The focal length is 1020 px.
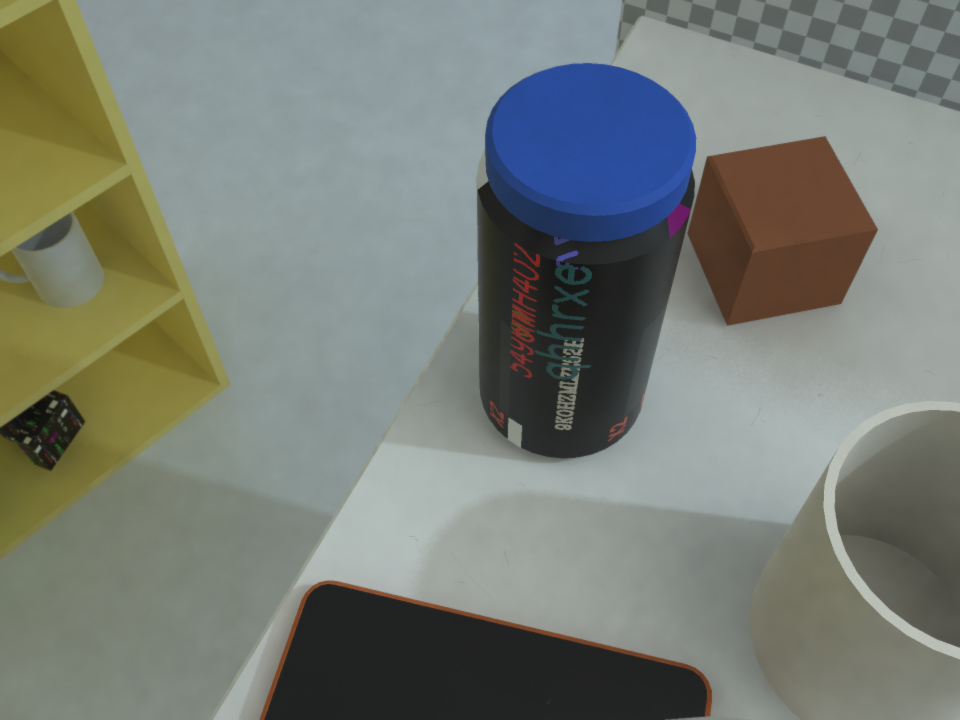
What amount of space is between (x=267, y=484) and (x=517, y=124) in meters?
1.133

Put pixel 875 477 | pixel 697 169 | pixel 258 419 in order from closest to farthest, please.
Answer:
1. pixel 875 477
2. pixel 697 169
3. pixel 258 419

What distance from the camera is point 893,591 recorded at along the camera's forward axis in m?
0.363

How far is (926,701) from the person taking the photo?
0.289 meters

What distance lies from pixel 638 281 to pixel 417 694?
0.511 feet

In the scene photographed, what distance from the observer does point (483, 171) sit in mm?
308

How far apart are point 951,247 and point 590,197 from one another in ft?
0.823

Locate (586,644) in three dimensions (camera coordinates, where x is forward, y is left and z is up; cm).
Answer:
(35.0, -3.6, -9.7)

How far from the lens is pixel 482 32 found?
1.851 m

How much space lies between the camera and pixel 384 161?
5.511ft

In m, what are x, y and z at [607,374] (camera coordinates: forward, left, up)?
(0.343, -0.043, -0.005)

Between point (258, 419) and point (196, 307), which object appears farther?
point (258, 419)

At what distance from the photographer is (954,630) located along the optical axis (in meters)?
0.355

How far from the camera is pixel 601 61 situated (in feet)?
5.930

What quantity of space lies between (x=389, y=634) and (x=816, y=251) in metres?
0.217

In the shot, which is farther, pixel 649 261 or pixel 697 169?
pixel 697 169

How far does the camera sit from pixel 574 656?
0.347 m
